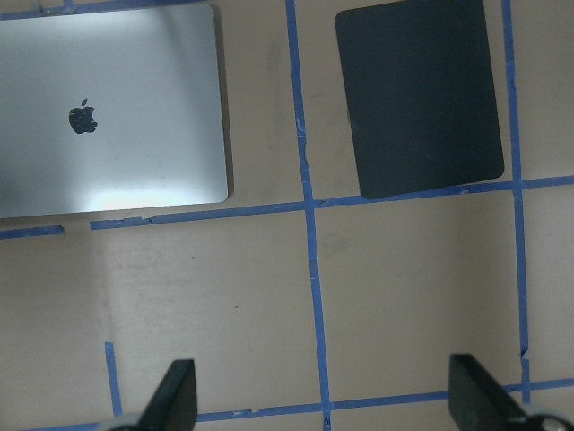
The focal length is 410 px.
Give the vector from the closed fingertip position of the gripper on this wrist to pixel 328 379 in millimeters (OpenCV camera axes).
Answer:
(32, 136, 328)

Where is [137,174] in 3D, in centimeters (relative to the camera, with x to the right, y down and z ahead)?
(-17.2, -4.2, 46.1)

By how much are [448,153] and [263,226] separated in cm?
22.5

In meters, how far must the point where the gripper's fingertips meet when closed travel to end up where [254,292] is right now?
0.325

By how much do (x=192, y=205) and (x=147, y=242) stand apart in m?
0.067

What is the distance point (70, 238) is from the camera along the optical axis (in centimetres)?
47.1

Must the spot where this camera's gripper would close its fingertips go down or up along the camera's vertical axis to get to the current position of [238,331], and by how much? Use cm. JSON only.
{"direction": "down", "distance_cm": 7.8}

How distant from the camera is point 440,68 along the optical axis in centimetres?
45.9

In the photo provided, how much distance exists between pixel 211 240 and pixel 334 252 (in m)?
0.142

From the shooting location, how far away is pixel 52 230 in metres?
0.470

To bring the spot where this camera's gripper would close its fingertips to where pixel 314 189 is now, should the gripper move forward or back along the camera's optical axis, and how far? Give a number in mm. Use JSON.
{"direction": "forward", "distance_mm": 310}

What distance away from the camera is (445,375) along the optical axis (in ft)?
1.605

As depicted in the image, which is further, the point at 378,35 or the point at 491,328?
the point at 491,328

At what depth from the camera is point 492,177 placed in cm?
47.0

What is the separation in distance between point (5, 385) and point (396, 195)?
508 mm

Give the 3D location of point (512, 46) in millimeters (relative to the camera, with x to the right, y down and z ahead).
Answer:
(245, -185, 459)

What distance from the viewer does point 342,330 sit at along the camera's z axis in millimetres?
483

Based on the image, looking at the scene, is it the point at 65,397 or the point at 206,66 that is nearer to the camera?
the point at 206,66

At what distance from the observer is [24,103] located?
45.4 centimetres

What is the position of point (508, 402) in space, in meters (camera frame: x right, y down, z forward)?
(0.059, 0.052, 0.113)

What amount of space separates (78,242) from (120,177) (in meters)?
0.091

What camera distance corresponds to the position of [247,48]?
457mm

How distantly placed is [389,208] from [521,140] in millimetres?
167

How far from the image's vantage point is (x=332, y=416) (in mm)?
492

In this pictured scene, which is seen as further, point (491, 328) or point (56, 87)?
point (491, 328)
